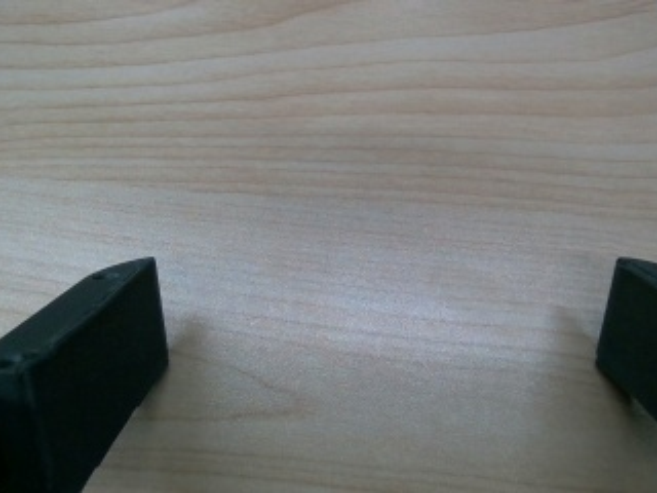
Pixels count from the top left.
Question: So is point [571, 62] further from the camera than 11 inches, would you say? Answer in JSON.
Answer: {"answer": false}

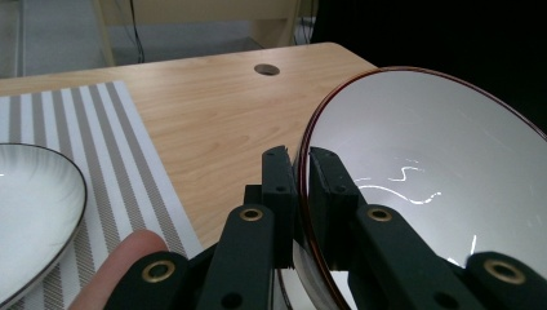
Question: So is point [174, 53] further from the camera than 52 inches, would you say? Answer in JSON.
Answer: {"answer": true}

